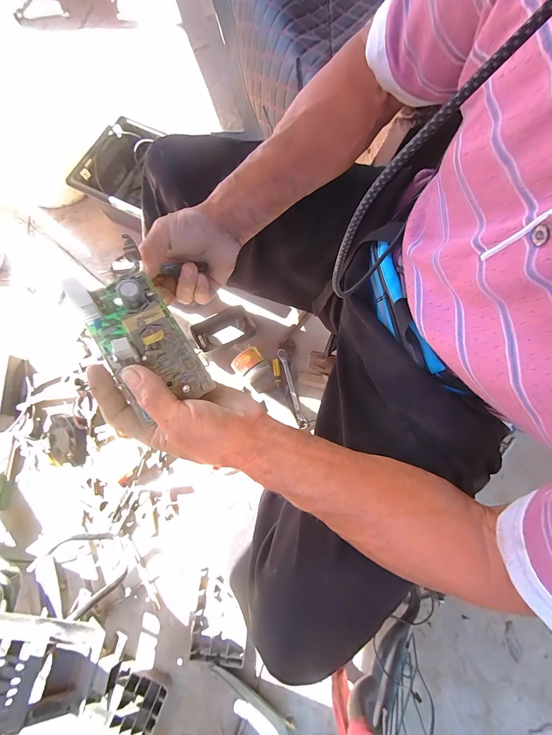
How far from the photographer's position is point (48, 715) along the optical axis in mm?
451

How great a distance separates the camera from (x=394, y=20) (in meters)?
0.252

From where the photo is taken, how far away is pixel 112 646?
1.633ft

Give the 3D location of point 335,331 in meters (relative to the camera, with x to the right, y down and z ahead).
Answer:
(0.108, -0.066, 0.528)

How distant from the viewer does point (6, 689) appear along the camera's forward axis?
433 millimetres

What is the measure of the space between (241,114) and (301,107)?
0.791 meters

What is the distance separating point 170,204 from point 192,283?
15.2cm

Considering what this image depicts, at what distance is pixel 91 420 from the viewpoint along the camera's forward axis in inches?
30.29

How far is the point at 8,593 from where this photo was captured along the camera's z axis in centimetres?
52.2

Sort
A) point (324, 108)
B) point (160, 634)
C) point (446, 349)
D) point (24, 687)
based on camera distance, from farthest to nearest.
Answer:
point (160, 634), point (24, 687), point (324, 108), point (446, 349)

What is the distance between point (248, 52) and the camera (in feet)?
2.450

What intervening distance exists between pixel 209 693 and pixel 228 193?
3.333ft

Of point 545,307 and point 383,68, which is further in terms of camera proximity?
point 383,68

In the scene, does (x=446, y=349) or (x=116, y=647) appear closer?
(x=446, y=349)

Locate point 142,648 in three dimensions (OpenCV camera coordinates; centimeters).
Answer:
(-31.9, 67.0, 68.8)

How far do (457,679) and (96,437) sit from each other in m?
1.056

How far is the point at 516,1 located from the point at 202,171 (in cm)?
32.6

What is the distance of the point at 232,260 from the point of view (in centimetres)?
35.2

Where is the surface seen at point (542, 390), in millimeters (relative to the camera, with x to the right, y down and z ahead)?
(181, 16, 196)

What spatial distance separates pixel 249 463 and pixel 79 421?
0.178 metres

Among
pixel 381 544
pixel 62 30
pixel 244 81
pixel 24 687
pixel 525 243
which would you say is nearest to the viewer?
pixel 525 243

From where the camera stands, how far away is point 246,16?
72.4 centimetres

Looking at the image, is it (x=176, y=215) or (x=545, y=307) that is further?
(x=176, y=215)
